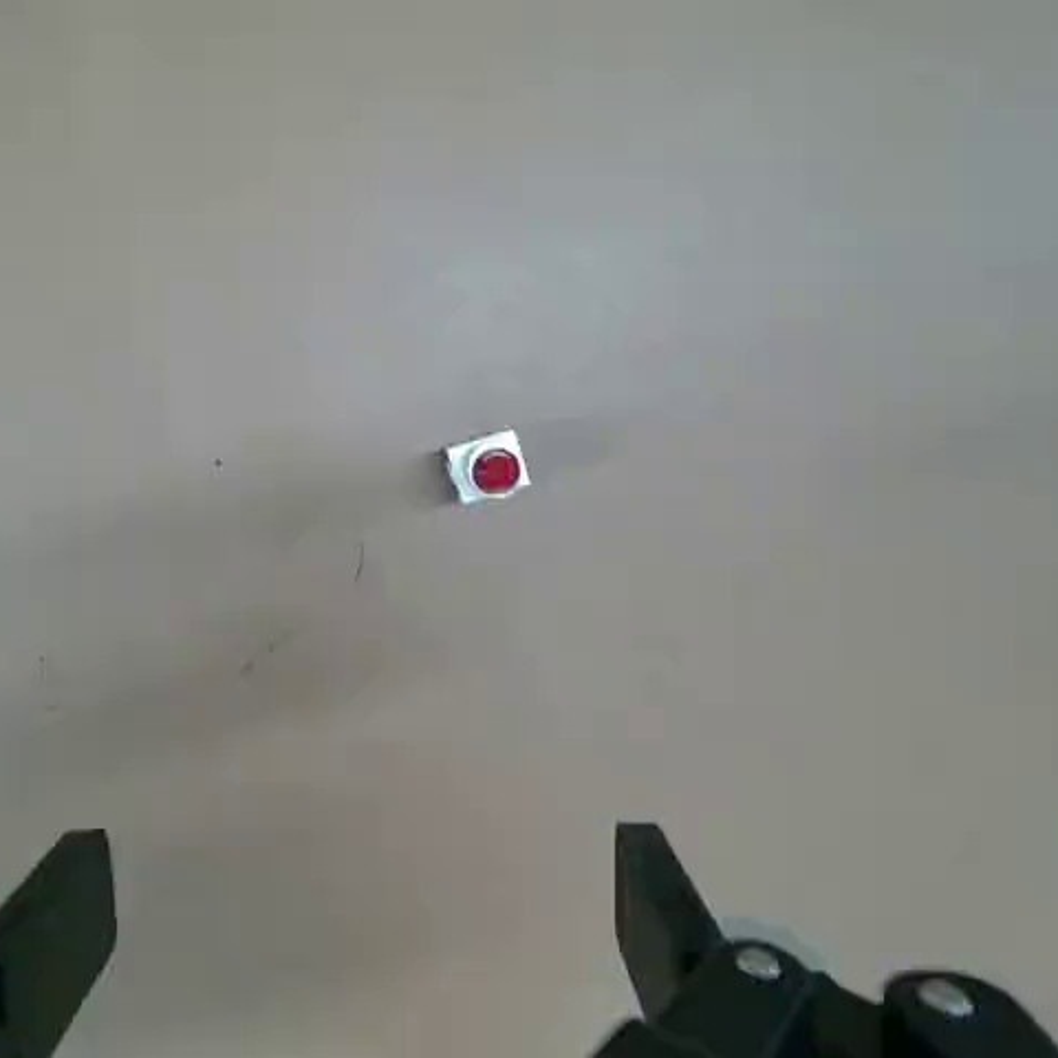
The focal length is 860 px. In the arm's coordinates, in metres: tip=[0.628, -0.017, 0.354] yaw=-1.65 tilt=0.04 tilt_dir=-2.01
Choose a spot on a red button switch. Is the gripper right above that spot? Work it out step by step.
Red button switch: pixel (488, 468)
Going straight down, the gripper lands at: (383, 549)
Offset right in the picture: about 0.055 m
Offset up in the picture: about 0.050 m
Picture right, in the arm's axes = (cos(yaw), sin(yaw)) = (cos(-1.65), sin(-1.65)) = (-0.079, -0.997)
Picture up, in the arm's axes = (-sin(yaw), cos(yaw)) = (0.997, -0.079)
Move = offset right * picture right + offset up * picture up = 0.055 * (-0.079, -0.997) + 0.050 * (0.997, -0.079) = (0.046, -0.059) m
Goal = tip + move = (0.628, -0.017) + (0.046, -0.059) = (0.674, -0.076) m
Distance to move = sqrt(0.046^2 + (-0.059)^2) = 0.075 m
Lined up (within 0.02 m)? 0.075 >= 0.02, so no
